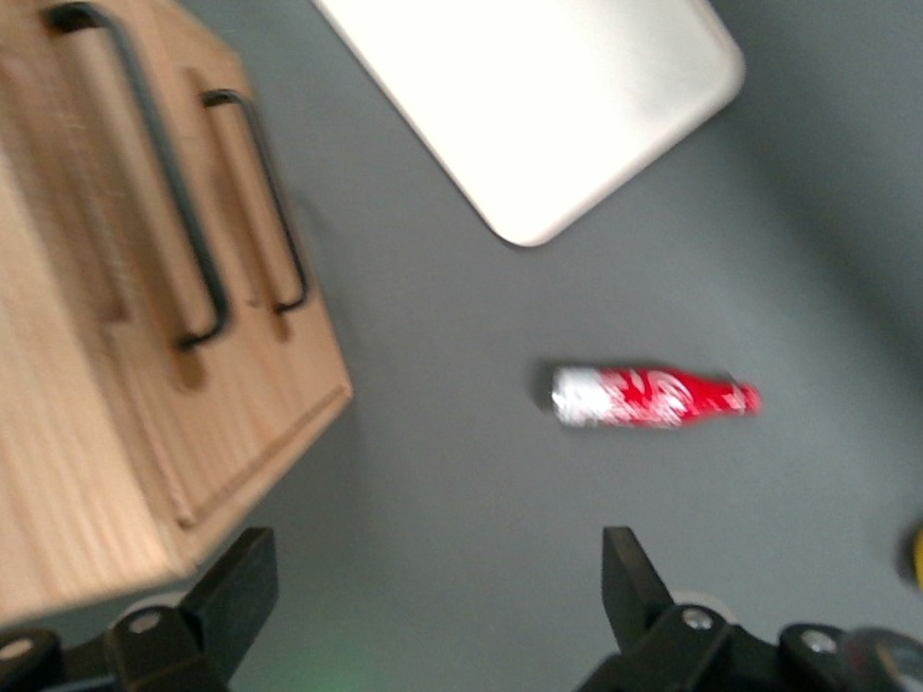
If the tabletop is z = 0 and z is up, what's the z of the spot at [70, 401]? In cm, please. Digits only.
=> 32.9
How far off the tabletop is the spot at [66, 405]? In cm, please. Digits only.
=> 32.9
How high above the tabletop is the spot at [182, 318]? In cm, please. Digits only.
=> 26.7
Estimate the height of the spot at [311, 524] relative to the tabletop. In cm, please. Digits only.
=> 0.0
